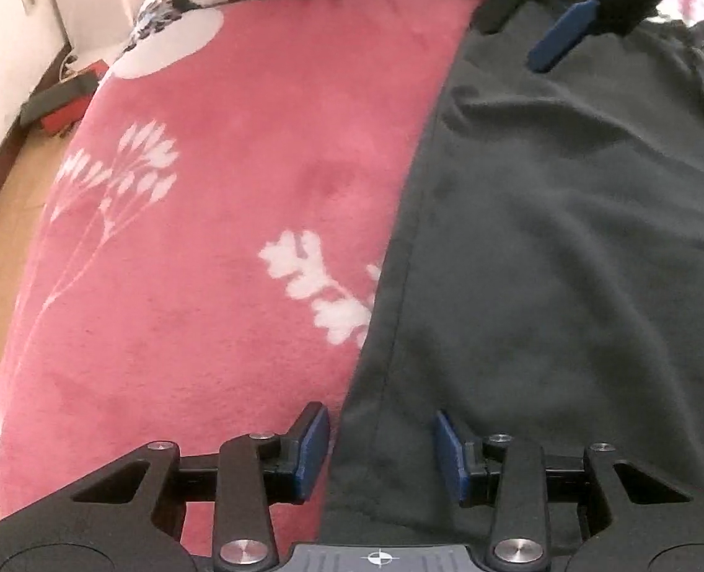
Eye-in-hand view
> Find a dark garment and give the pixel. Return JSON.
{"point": [596, 286]}
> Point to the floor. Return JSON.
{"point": [13, 191]}
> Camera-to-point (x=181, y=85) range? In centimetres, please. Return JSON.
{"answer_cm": 27.5}
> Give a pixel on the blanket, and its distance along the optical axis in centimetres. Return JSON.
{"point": [207, 224], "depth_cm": 20.6}
